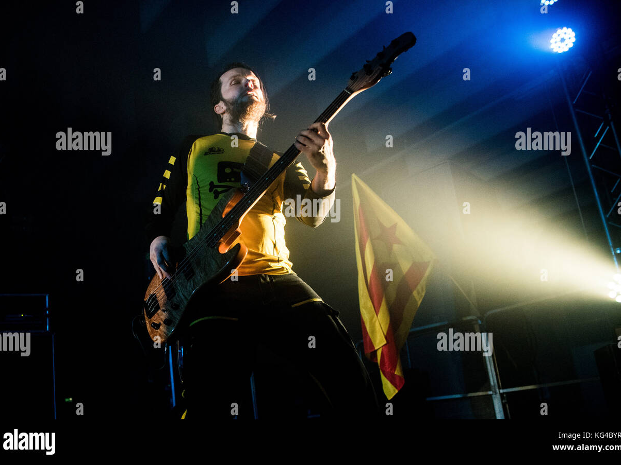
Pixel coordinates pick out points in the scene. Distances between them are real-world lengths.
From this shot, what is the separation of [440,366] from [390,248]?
1.54 m

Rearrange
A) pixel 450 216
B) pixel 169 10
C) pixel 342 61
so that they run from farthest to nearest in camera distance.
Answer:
pixel 450 216 > pixel 342 61 > pixel 169 10

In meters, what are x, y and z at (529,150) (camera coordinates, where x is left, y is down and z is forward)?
(-2.96, -1.12, 6.56)

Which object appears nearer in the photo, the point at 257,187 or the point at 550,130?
the point at 257,187

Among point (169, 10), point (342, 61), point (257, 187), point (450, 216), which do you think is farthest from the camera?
point (450, 216)

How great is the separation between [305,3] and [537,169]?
13.8 ft

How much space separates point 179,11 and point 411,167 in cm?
378

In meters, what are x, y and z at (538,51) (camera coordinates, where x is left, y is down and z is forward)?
(-2.30, -1.82, 4.88)

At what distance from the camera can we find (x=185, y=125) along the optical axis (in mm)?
5201

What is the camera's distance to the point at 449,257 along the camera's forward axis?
5.92 meters

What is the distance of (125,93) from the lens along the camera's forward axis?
4.79m

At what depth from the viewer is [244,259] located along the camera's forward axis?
1.98 meters

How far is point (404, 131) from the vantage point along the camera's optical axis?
635cm

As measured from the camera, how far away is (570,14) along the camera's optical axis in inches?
172

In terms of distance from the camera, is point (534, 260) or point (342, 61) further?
point (534, 260)

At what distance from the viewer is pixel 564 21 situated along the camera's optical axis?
442 centimetres

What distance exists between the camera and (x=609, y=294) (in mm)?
4013

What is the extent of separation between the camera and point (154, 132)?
17.3ft

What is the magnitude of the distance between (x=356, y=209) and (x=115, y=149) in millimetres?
2812

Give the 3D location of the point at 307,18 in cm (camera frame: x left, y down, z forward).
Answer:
(3, -206, 466)

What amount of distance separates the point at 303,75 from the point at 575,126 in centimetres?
272

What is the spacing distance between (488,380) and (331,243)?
97.5 inches

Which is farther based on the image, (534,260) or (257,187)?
(534,260)
